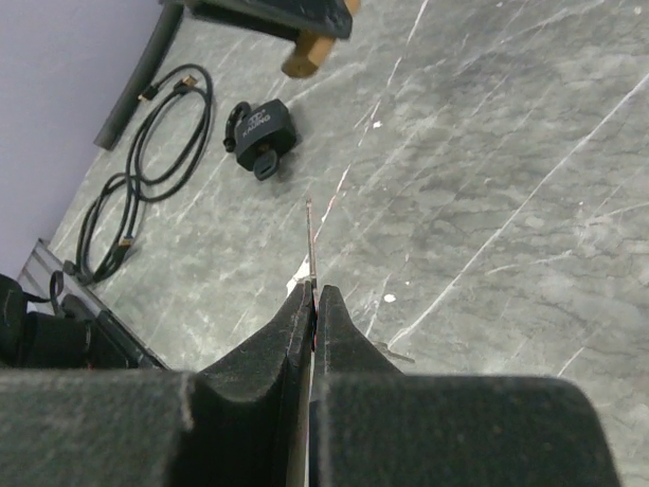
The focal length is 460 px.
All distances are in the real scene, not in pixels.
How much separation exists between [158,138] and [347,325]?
21.70 inches

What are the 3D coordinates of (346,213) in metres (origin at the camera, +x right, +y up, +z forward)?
(0.017, 0.023, 0.346)

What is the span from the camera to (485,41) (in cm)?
32.2

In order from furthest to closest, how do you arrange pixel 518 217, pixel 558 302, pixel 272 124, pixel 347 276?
1. pixel 272 124
2. pixel 347 276
3. pixel 518 217
4. pixel 558 302

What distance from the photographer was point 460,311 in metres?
0.264

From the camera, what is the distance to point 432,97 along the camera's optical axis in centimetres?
33.4

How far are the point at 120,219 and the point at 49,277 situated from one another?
164 millimetres

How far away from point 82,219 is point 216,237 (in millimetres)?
320

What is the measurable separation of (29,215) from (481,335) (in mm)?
691

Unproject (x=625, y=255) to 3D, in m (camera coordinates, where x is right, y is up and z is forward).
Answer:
(0.149, -0.006, 0.222)

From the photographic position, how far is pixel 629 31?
0.260 metres

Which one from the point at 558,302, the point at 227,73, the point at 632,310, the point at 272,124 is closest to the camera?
the point at 632,310

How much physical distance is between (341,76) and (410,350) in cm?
25.4

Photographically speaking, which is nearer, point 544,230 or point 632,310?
point 632,310

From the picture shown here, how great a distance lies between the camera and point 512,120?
0.286 m

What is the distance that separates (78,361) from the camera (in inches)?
18.48

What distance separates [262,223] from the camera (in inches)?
15.83

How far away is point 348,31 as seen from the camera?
0.248m

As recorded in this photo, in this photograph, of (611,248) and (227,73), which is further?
(227,73)

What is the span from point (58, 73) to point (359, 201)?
567 mm

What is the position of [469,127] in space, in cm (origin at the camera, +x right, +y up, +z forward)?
(9.8, 7.8, 30.5)

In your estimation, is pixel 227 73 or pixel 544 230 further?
pixel 227 73

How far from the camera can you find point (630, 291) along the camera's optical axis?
21.5 cm
